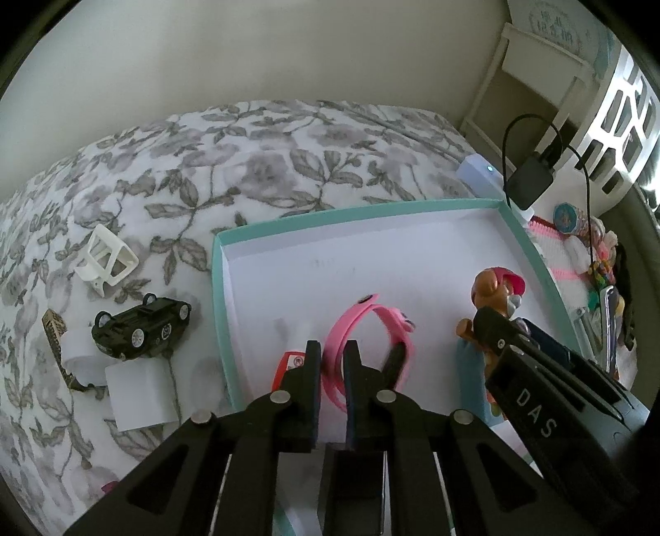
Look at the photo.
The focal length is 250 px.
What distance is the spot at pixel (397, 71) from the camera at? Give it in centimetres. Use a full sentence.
The spot at pixel (397, 71) appears at a camera distance of 32.8 cm.
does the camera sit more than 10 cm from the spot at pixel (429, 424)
No
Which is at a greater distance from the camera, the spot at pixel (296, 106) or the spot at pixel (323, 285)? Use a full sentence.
Seen from the camera, of the spot at pixel (296, 106) and the spot at pixel (323, 285) the further one is the spot at pixel (296, 106).
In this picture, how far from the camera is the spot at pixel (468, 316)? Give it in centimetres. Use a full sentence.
The camera sees the spot at pixel (468, 316) at a depth of 18.2 cm.
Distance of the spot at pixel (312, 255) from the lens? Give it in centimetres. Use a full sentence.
The estimated depth of the spot at pixel (312, 255) from the camera is 18.6 cm.
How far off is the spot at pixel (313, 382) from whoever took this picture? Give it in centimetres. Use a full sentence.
The estimated depth of the spot at pixel (313, 382) from the camera is 9.1 cm.
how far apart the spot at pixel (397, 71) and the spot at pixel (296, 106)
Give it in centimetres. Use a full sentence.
Going straight from the spot at pixel (397, 71) to the spot at pixel (296, 106) covers 21.6 cm.
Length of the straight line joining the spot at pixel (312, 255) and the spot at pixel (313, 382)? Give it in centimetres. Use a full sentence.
The distance of the spot at pixel (312, 255) from the spot at pixel (313, 382) is about 11.1 cm.
